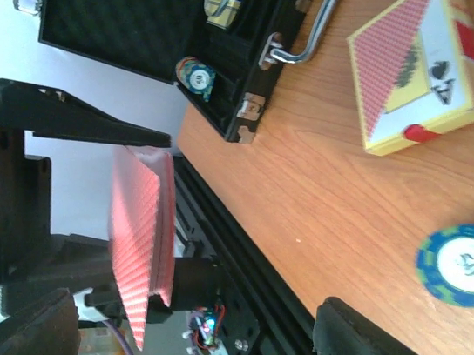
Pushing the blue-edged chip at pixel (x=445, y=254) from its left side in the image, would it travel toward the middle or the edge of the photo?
The edge
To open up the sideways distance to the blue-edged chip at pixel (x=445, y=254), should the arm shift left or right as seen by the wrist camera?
Left
